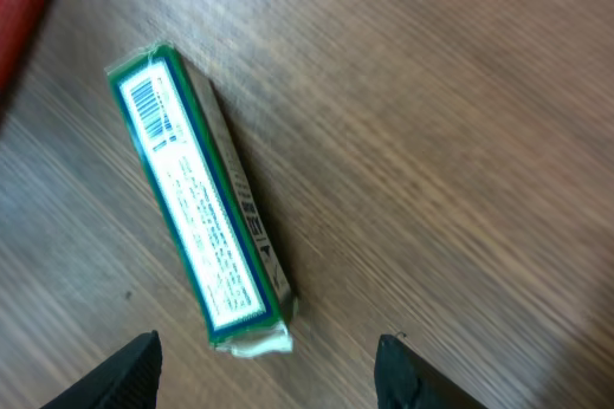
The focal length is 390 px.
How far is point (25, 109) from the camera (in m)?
0.170
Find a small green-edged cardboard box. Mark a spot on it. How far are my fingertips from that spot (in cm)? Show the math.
Where the fingertips would meet: pixel (266, 352), depth: about 9.5 cm
Small green-edged cardboard box: pixel (165, 96), depth: about 11.8 cm
Forward = object depth - fingertip depth = 11.8 - 9.5 = 2.3 cm
Right of the fingertips: about -3.1 cm
Down from the fingertips: about -7.0 cm
Distance = sqrt(forward^2 + right^2 + down^2) = sqrt(2.3^2 + (-3.1)^2 + (-7.0)^2) = 8.0 cm
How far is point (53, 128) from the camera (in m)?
0.167
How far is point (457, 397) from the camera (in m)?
0.063
